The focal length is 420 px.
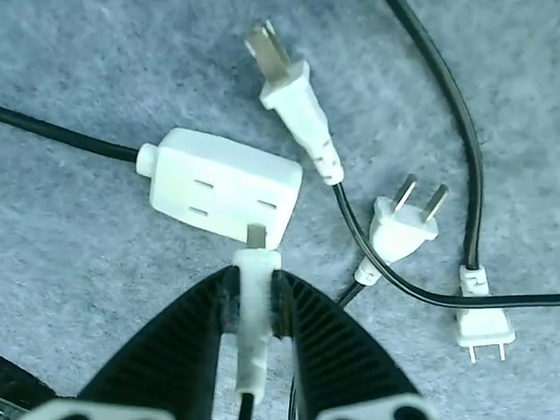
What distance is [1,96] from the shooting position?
149 millimetres

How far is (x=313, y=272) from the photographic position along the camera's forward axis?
0.184m

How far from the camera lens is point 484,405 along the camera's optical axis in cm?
23.1

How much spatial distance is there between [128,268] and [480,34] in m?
0.166

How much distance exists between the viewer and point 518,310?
0.186m

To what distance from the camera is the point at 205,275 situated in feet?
0.626

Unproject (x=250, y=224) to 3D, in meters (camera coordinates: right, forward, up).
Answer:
(-0.010, 0.149, -0.005)

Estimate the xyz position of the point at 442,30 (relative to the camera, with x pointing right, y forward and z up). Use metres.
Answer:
(0.048, 0.122, 0.053)

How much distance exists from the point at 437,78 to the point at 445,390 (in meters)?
0.174

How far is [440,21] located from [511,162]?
5.6cm

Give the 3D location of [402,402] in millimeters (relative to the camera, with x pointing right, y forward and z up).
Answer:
(23, 78, -36)

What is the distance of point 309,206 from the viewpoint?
164 millimetres

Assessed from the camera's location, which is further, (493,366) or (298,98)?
(493,366)

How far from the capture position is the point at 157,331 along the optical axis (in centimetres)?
9.7

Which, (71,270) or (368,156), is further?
(71,270)

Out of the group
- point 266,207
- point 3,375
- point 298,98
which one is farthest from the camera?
point 3,375

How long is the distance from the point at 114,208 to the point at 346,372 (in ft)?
0.405

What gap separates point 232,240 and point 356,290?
0.058m

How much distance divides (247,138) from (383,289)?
0.092 m

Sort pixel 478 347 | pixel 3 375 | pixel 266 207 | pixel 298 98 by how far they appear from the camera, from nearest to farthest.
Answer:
pixel 298 98, pixel 266 207, pixel 478 347, pixel 3 375

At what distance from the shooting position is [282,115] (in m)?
0.124

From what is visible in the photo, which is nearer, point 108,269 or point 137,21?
point 137,21

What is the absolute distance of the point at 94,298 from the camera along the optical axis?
0.685 feet
